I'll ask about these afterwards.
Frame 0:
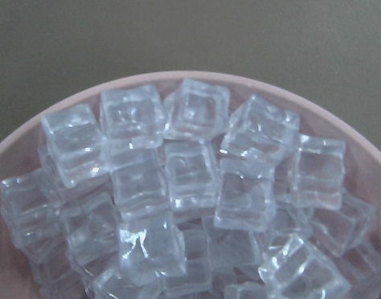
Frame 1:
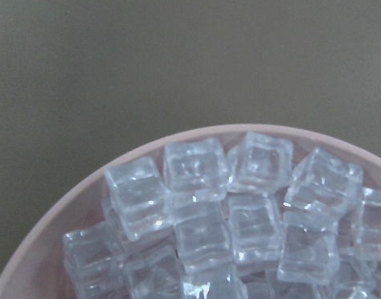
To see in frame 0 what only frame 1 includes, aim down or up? up
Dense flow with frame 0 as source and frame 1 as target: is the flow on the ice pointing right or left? right
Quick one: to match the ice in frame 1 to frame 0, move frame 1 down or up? up
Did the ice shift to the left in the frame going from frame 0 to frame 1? no
